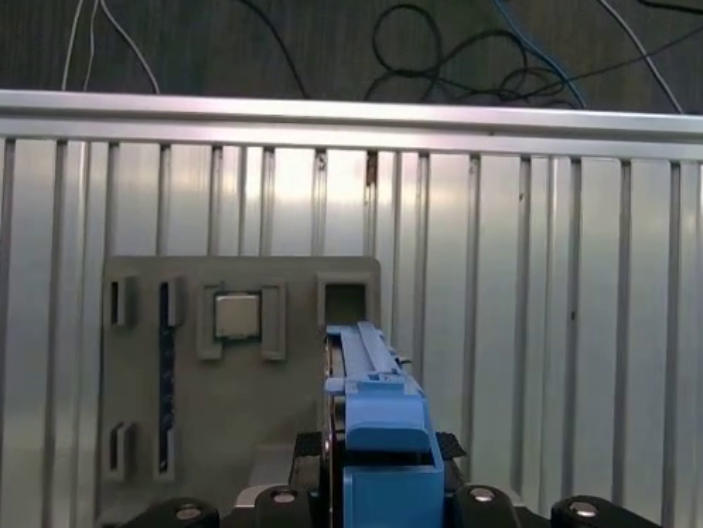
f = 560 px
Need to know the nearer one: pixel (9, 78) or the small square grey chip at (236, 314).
the small square grey chip at (236, 314)
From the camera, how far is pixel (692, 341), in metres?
0.446 m
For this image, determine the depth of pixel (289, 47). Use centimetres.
125.6 cm
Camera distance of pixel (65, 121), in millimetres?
422 mm
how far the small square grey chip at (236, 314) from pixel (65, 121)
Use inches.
7.9 in
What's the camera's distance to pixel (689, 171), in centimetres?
44.3 cm
